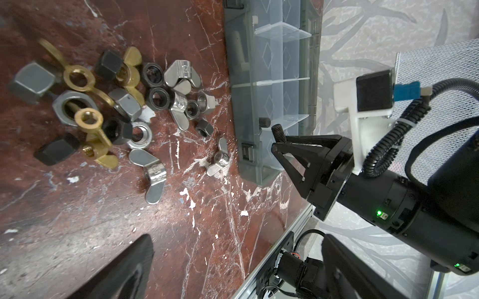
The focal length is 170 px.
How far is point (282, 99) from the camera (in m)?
0.27
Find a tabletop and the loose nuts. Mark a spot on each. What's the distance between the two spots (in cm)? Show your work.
Tabletop: pixel (77, 219), depth ≈ 13.9 cm
Loose nuts: pixel (124, 103), depth ≈ 13.5 cm
Offset across the image ≈ 9.9 cm
Depth offset = 13.9 − 13.5 = 0.4 cm
Total distance = √(offset across the image² + depth offset²) = √(9.9² + 0.4²) = 9.9 cm
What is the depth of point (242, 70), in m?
0.23
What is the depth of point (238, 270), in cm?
33.5
